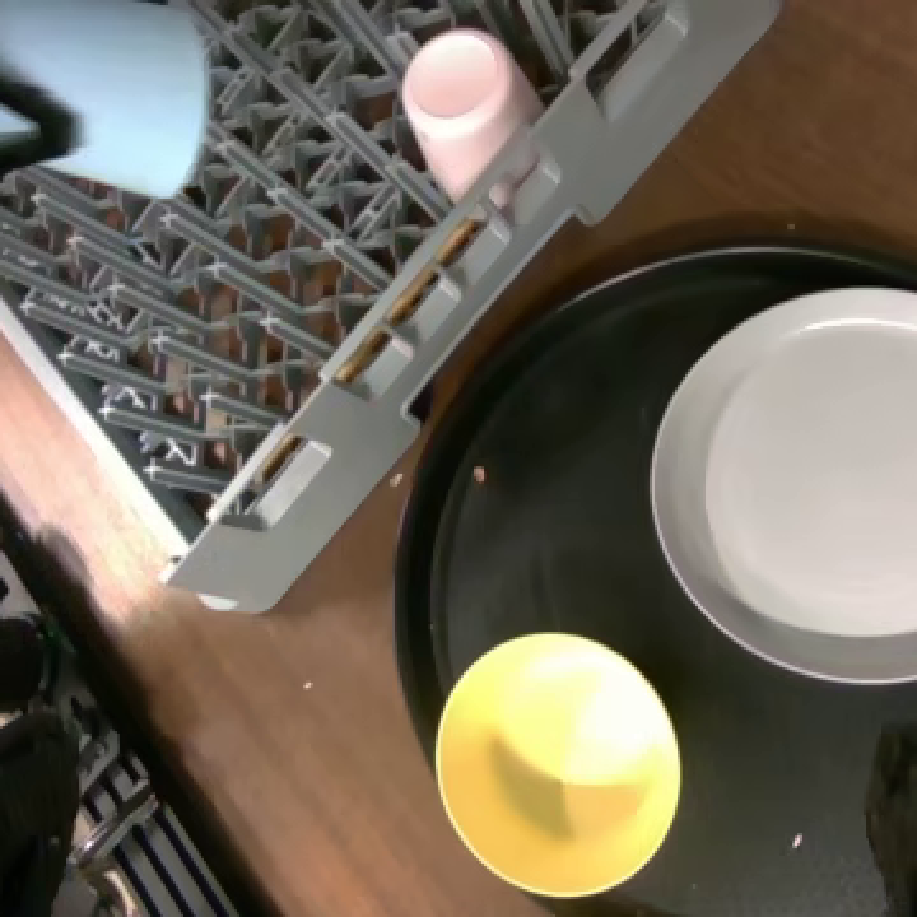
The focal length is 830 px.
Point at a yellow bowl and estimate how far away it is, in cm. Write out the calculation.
Location: (556, 747)
Edges: (436, 765), (678, 765)
Size in pixels = 678 - 436 = 242 px
Actual size ≈ 11.7 cm
Distance = focal length · actual size / size in pixels = 830 · 11.7 / 242 = 40.1 cm
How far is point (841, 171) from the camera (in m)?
0.435
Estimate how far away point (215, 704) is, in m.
0.529
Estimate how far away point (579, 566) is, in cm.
45.0
